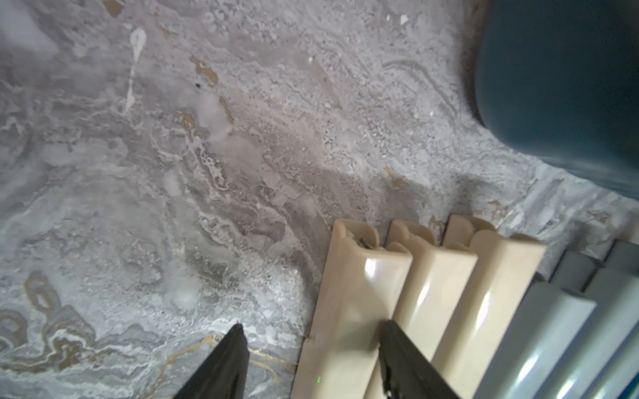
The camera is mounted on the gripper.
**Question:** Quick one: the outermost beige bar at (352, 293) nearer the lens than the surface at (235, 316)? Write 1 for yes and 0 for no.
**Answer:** 1

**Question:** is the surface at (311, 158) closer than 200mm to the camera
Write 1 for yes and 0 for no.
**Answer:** 1

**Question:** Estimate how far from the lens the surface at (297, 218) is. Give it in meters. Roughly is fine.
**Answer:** ~0.11m

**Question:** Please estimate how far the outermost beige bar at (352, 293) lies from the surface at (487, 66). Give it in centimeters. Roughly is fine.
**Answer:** ~11cm

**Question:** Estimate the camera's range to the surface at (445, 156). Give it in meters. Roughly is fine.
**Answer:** ~0.12m

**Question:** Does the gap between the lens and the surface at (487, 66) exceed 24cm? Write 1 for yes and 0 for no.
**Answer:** 0

